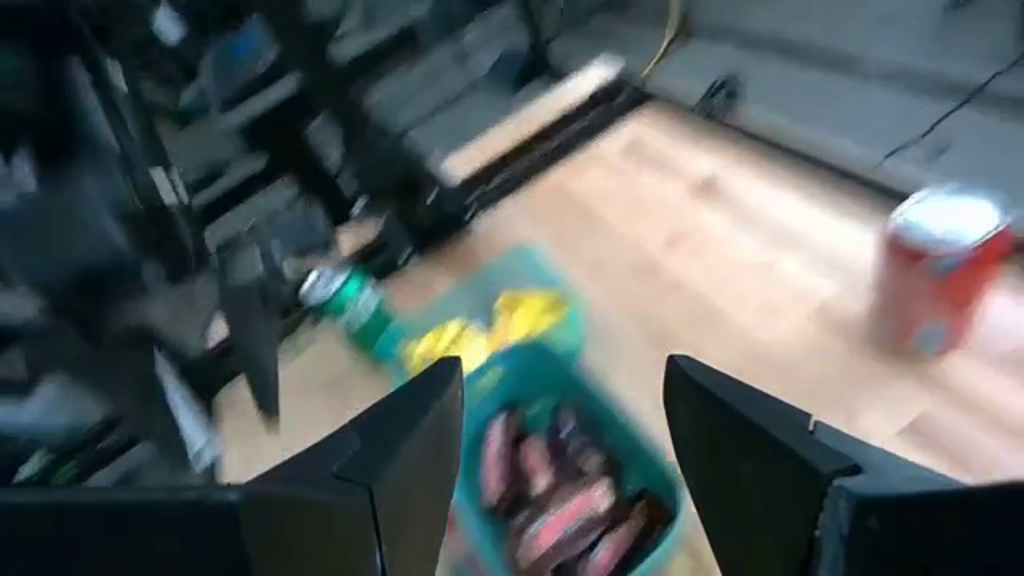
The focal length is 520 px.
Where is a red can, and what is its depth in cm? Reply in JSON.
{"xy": [948, 245], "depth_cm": 32.4}
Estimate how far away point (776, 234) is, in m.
0.530
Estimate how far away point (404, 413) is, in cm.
7.7
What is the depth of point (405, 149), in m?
0.644
